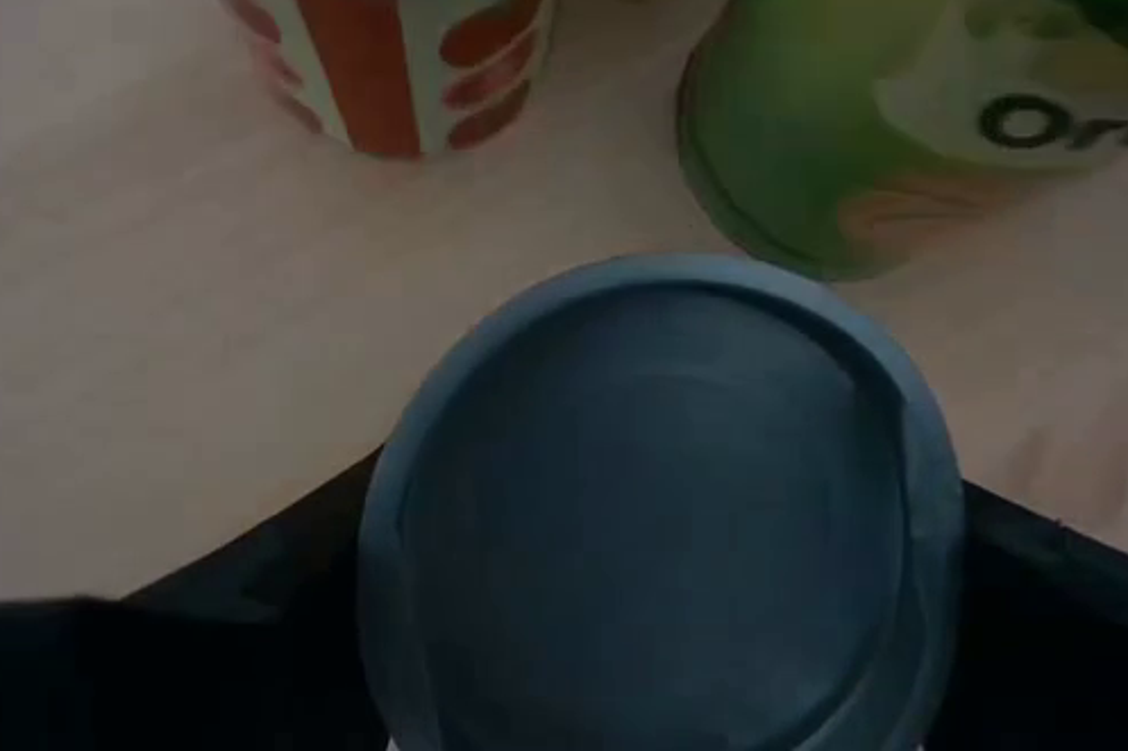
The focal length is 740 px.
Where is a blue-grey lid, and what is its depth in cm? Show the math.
Pixel: (661, 520)
Opposite edges: (368, 503), (961, 503)
Size in the image = 961 - 368 = 593 px
Real size: about 6.5 cm
Distance from the camera = focal length * real size / size in the image = 740 * 6.5 / 593 = 8.1 cm
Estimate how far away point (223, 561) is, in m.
0.067
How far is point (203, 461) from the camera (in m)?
0.261
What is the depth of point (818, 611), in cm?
8.8
